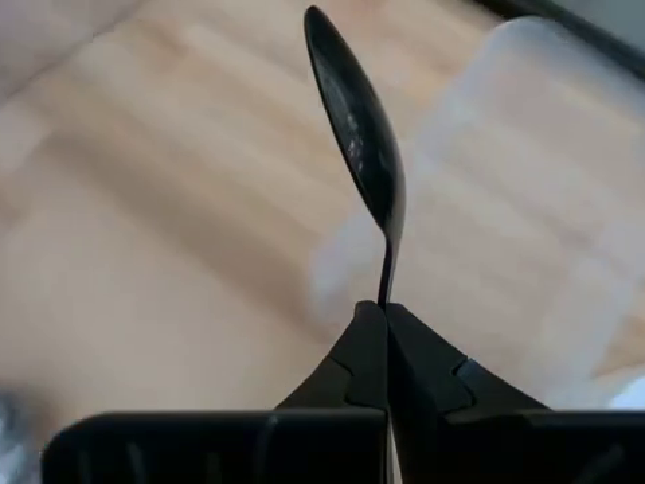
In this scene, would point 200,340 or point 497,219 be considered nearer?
point 200,340

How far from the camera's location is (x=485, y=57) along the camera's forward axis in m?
0.319

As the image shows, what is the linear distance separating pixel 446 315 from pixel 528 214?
0.301ft

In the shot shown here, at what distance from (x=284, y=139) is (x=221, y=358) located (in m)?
0.146

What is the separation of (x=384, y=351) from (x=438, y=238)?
212 mm

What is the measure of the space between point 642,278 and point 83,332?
0.352 m

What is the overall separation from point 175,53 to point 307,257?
17.3cm

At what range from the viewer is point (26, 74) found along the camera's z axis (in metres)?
0.298

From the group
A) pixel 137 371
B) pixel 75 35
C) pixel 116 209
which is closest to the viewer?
pixel 137 371

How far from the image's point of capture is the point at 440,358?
0.241 ft

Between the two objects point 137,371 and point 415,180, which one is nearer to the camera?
point 137,371

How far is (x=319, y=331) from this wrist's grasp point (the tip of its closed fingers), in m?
0.157

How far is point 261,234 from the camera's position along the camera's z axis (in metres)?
0.276

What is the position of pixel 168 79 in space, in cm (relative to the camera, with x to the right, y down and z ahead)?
(-10.4, -11.1, 30.2)

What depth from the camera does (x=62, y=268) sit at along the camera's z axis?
265mm

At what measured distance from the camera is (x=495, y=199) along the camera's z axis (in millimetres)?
287

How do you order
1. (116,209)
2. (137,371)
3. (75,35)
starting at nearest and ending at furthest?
(137,371) < (116,209) < (75,35)

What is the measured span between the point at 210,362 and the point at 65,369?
8.0 cm

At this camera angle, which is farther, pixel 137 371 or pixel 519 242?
pixel 519 242

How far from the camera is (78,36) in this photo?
307 mm

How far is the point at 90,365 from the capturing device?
25.1 centimetres

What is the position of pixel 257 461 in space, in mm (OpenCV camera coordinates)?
(-5, 18, 35)

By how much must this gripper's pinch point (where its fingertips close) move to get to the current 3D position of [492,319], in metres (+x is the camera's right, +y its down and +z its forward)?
(0.089, 0.029, 0.157)

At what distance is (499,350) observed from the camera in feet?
0.852

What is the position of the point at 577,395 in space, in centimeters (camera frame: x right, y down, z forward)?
(15.5, 9.4, 25.3)

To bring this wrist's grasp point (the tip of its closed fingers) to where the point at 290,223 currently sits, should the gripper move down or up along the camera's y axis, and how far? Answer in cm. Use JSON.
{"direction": "up", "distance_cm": 3.1}

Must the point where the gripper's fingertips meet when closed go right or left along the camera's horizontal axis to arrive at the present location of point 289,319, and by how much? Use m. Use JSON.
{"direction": "left", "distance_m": 0.036}
